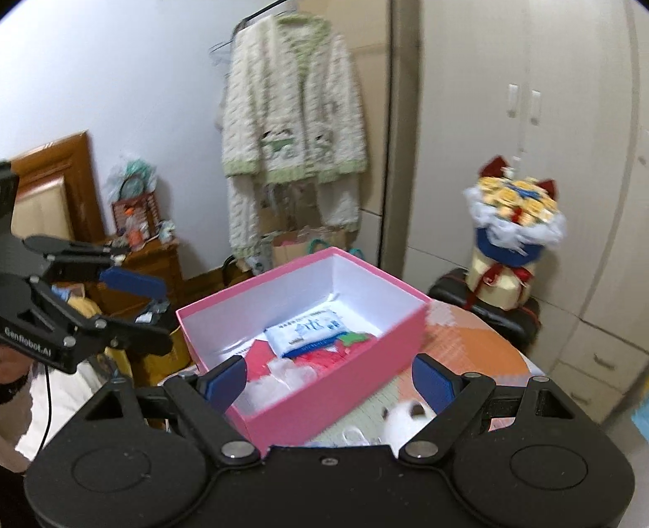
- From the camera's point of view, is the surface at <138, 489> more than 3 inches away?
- No.
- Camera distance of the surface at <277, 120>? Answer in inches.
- 38 inches.
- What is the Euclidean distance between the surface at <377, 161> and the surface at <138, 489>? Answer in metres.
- 1.32 metres.
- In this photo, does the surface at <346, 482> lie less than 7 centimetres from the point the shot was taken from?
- Yes.
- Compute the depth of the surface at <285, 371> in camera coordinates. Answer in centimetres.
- 37 centimetres.
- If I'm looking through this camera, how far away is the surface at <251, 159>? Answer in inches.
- 38 inches.
